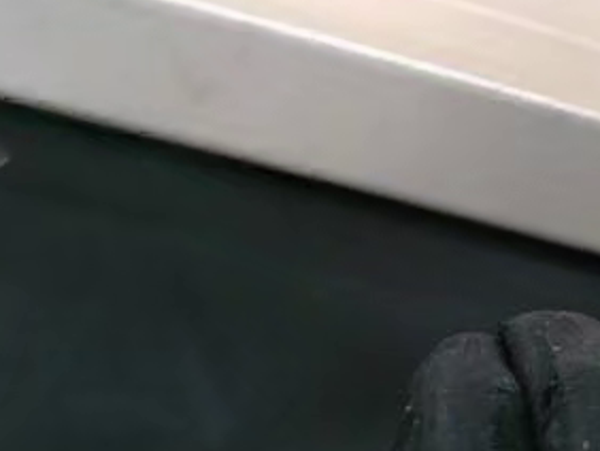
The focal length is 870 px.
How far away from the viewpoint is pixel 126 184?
15.8cm

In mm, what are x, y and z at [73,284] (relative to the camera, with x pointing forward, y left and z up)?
(135, 33, -9)

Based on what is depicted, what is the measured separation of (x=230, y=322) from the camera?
0.447ft

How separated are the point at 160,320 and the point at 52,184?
3.5 centimetres

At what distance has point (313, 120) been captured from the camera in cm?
15.7

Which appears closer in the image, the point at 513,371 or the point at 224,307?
the point at 513,371

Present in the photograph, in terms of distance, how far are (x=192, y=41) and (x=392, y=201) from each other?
47 mm

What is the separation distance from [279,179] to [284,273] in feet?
0.087

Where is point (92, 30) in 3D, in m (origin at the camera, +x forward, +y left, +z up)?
(0.154, 0.034, 0.032)

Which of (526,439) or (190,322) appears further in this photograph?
(190,322)

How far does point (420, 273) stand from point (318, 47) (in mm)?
42

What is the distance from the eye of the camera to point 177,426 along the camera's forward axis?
0.392ft

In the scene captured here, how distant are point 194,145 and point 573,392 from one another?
0.111 m

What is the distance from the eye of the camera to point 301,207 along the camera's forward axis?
0.162 m

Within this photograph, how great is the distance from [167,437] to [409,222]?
0.067 metres

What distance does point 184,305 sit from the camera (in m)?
0.137

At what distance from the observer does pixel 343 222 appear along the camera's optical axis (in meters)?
0.160

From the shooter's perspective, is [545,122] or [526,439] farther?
[545,122]

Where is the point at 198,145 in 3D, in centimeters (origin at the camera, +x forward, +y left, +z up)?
(16.6, 1.8, 1.5)

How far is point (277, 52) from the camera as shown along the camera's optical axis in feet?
0.492

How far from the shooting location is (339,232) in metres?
0.158
